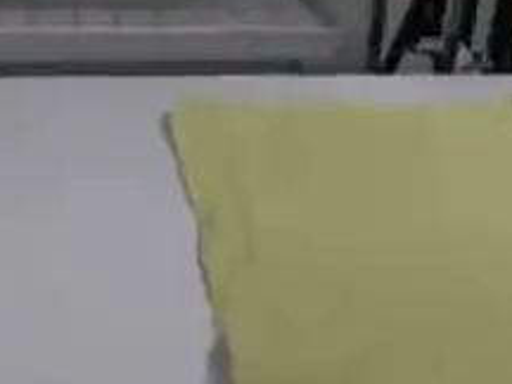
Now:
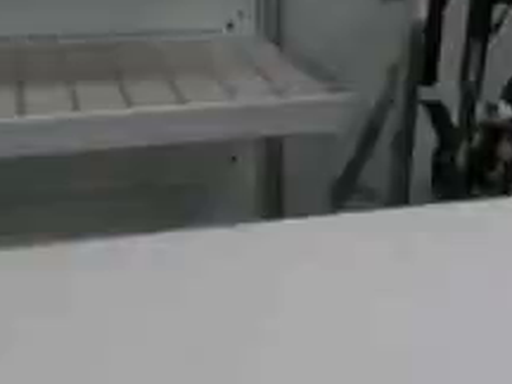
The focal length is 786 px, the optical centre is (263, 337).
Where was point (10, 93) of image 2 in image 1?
[69, 13]
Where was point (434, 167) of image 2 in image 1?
hidden
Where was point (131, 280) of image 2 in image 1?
[99, 95]
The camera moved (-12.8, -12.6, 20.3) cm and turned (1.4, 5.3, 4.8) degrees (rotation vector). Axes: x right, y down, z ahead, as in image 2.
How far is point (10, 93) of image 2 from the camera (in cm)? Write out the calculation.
Match in image 1: (69, 13)
Lens distortion: small
Corrected for the turn = (69, 13) rotated by (-1.4, -5.3, -4.8) degrees = (-34, 47)
Disparity in y = 47 − 93 = -46 px
Pixels from centre = 47 − 337 = -290 px
Depth = (focal length × move down − pixels from centre × move ahead) / disparity = (786 × (-12.6) − (-290) × 20.3) / (-46) = (-9903.6 − (-5887)) / (-46) = -4016.6 / (-46) = 87.3 cm
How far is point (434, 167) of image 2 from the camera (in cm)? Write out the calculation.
Match in image 1: hidden, so can't triangulate
Estimated depth ≈ 112.6 cm
